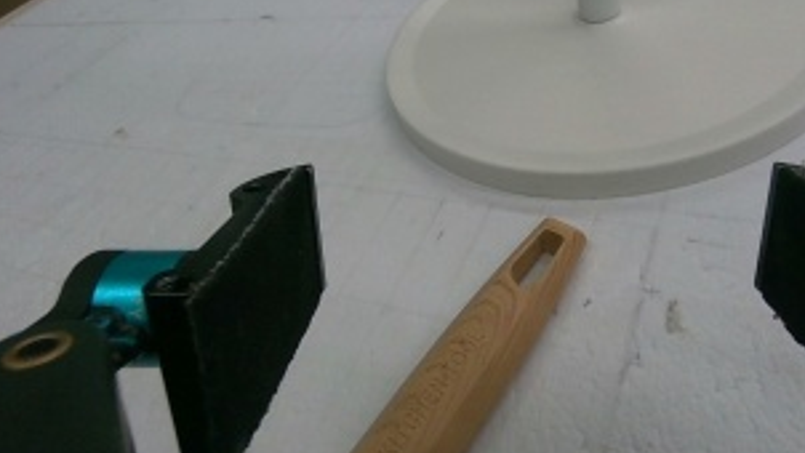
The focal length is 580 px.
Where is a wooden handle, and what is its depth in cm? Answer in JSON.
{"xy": [467, 371], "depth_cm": 15.2}
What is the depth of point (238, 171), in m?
0.263
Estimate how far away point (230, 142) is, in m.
0.282
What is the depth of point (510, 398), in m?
0.159
